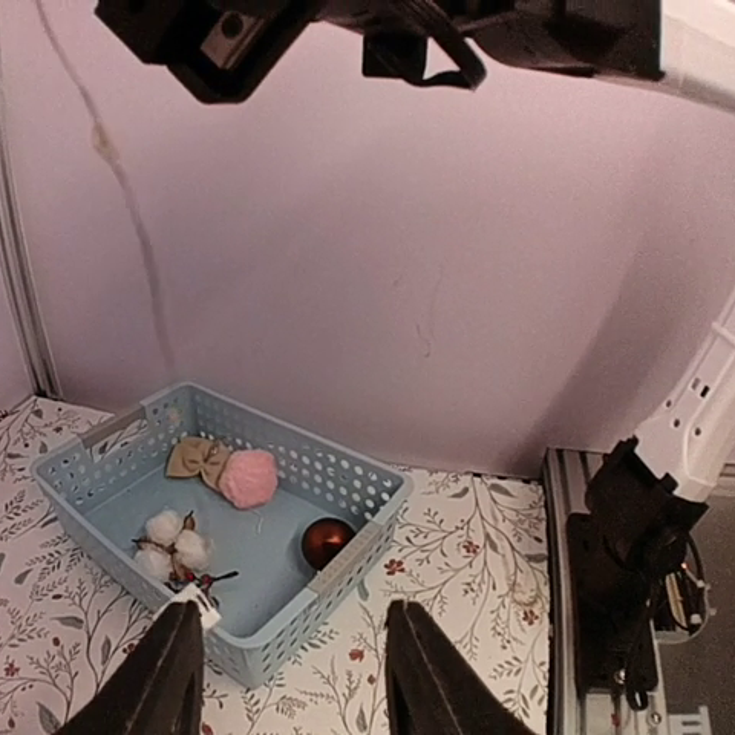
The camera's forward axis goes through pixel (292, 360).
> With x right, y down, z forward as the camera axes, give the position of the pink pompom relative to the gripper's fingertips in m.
(-0.044, 0.061, 0.404)
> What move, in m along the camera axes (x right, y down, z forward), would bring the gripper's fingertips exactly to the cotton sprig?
(-0.105, 0.104, 0.342)
